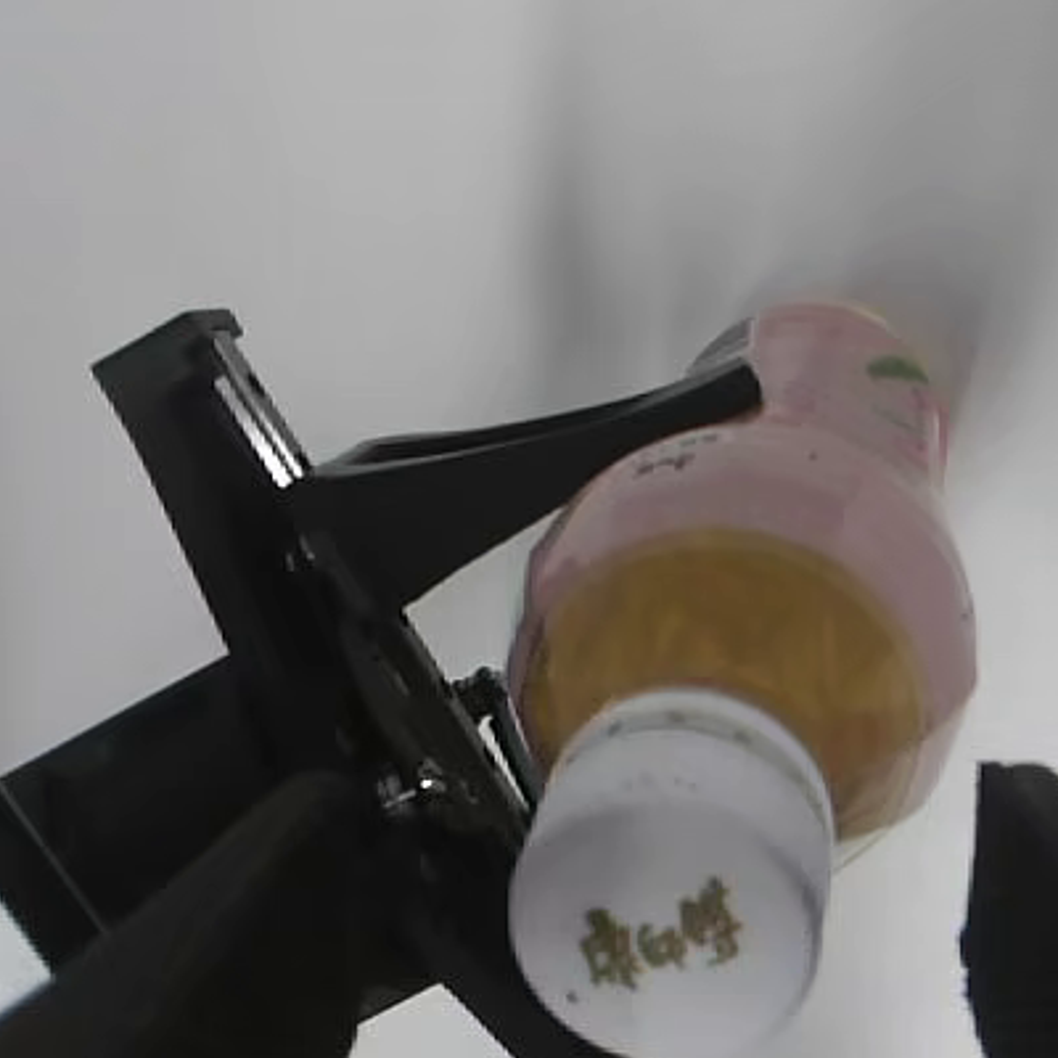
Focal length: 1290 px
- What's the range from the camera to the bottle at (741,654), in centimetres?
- 14.4 cm, roughly.
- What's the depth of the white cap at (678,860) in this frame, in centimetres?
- It's about 11.8 cm away.
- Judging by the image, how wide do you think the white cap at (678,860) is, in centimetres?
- About 2.8 cm, judging by the image.
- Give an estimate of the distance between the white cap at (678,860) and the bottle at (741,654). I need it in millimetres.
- 32 mm
